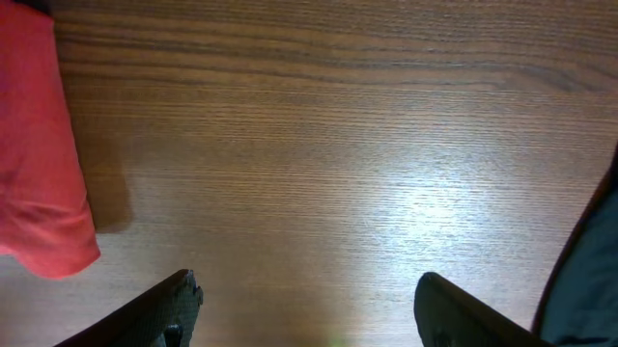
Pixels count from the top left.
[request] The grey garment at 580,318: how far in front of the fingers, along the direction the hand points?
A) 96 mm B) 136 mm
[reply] B
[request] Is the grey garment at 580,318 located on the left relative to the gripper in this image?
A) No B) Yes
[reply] A
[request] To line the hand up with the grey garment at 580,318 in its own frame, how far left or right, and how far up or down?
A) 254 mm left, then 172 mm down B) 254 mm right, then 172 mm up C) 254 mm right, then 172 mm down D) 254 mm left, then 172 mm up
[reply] C
